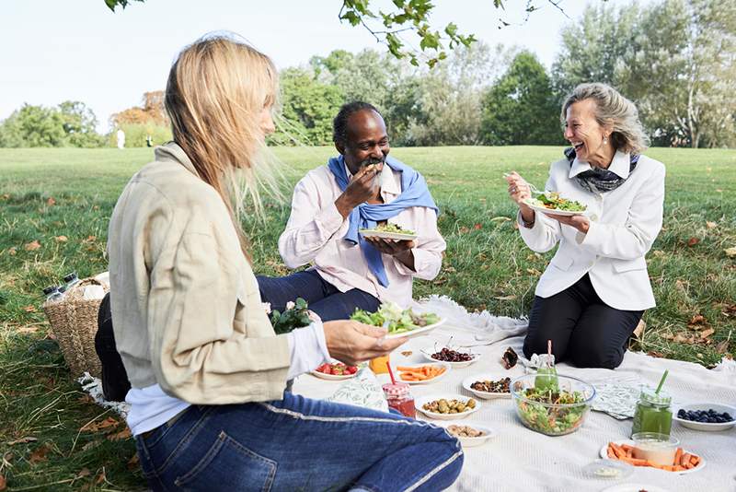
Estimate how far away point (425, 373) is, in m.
4.109
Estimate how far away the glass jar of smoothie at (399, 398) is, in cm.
338.3
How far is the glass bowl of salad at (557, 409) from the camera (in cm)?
329.5
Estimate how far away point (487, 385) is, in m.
3.873
